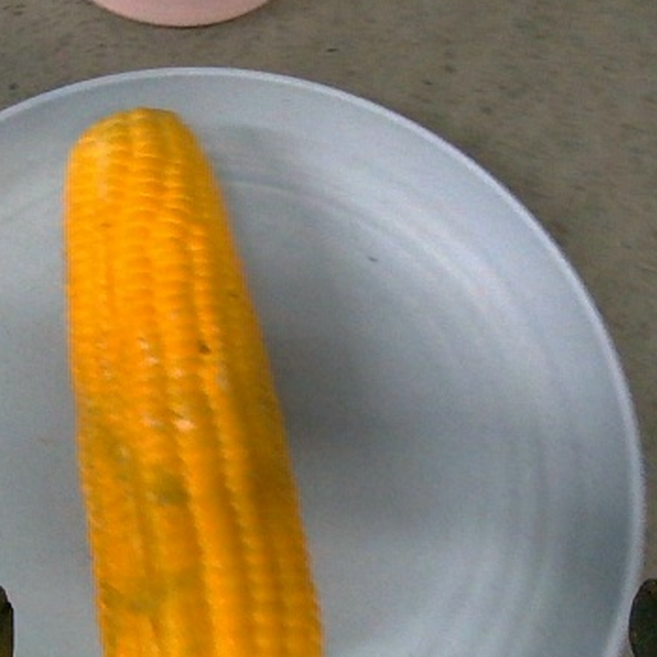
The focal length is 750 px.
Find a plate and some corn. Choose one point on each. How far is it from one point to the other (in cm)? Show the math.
Plate: pixel (464, 449), depth ≈ 20.9 cm
Corn: pixel (184, 410), depth ≈ 16.3 cm
Difference in the image plane ≈ 7.4 cm
Depth difference = 20.9 - 16.3 = 4.6 cm
Distance = sqrt(difference in the image plane^2 + depth difference^2) = sqrt(7.4^2 + 4.6^2) = 8.7 cm
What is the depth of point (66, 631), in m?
0.191
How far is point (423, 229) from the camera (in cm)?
21.4
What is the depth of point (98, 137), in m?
0.184
